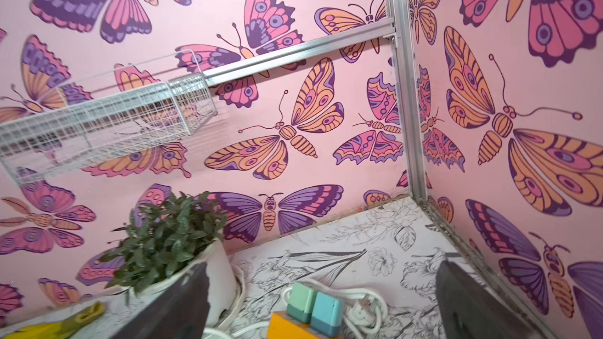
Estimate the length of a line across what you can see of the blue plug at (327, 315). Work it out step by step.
True size ≈ 4.6 cm
Opposite edges: (312, 311), (342, 319)
Size in the image = √((342 − 312)² + (319 − 311)²) = 31 px
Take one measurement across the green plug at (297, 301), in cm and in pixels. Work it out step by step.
True size ≈ 4.4 cm
Opposite edges: (288, 299), (313, 306)
Size in the image = √((313 − 288)² + (306 − 299)²) = 26 px
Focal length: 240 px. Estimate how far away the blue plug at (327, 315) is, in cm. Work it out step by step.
Depth = focal length × true size / size in the image = 240 × 4.6 / 31 = 35.6 cm
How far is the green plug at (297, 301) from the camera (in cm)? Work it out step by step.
Depth = focal length × true size / size in the image = 240 × 4.4 / 26 = 40.6 cm
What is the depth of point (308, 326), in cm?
36.0
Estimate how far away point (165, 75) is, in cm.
52.1
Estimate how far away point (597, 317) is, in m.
0.271
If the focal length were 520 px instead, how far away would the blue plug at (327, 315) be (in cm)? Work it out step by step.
Depth = focal length × true size / size in the image = 520 × 4.6 / 31 = 77.2 cm
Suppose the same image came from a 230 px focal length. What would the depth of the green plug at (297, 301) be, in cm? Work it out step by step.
Depth = focal length × true size / size in the image = 230 × 4.4 / 26 = 38.9 cm
